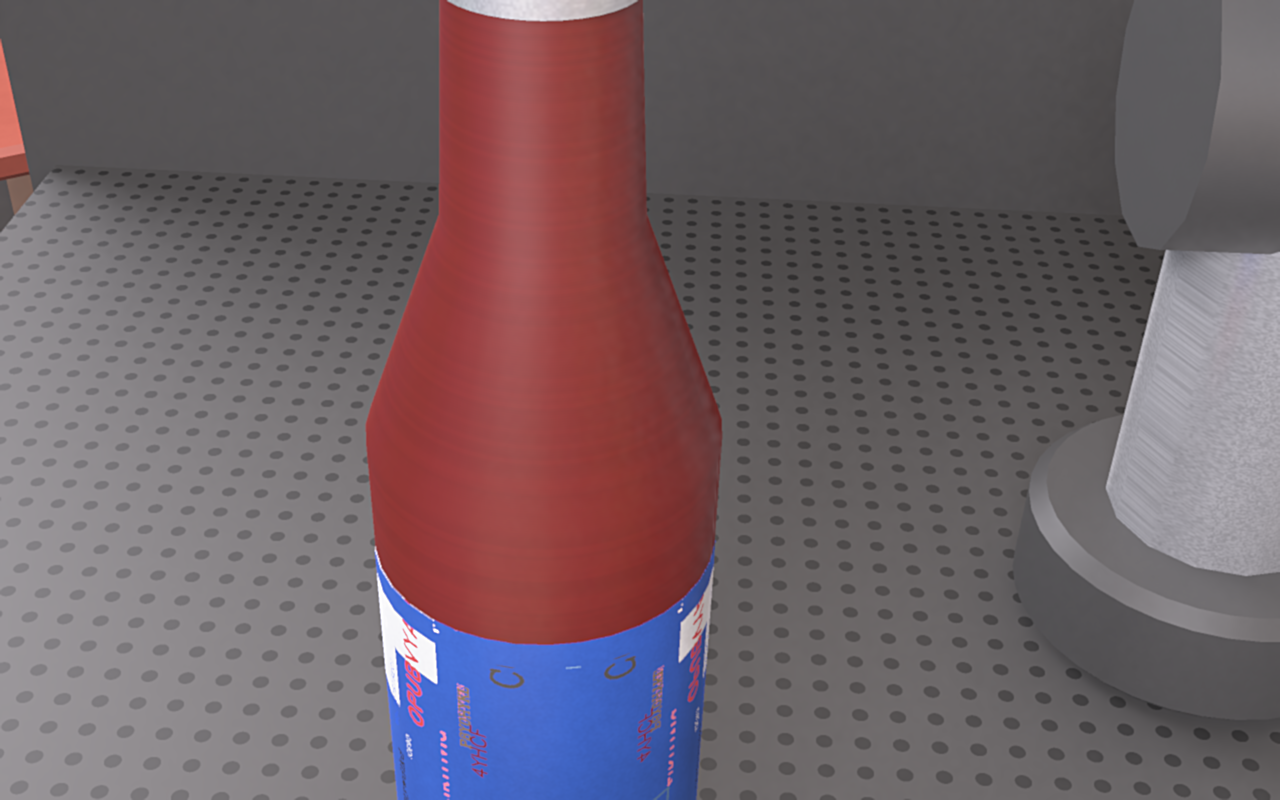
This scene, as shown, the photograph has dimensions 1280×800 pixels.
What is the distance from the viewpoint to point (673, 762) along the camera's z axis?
11.09 inches

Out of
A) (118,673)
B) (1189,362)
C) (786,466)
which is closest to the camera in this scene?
(1189,362)

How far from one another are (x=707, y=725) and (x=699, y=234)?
0.849 feet

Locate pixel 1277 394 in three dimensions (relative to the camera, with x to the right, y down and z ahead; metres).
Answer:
(0.149, -0.001, 0.361)

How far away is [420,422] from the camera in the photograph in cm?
23.8

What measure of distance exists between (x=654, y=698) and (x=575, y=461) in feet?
0.18

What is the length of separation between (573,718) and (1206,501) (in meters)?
0.20

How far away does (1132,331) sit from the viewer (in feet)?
1.81

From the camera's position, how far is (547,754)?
263 millimetres

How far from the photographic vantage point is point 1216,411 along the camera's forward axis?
37.0 centimetres

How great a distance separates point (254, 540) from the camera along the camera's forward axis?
0.45 m

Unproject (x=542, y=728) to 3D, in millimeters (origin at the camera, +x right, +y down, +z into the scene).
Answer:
(-16, 55, 260)

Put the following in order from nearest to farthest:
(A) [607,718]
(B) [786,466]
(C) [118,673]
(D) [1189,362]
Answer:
(A) [607,718]
(D) [1189,362]
(C) [118,673]
(B) [786,466]

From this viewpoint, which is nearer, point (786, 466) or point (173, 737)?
point (173, 737)

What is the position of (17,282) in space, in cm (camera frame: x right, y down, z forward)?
(-22.6, -4.3, 55.9)

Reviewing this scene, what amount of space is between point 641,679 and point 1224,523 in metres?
0.19

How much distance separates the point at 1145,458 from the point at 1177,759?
0.248ft

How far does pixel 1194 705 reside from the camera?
392 mm

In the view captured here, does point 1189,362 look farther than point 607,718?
Yes

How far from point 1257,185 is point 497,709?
19.1cm

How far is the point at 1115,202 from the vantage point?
24.56 inches

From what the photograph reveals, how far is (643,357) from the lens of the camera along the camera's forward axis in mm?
235
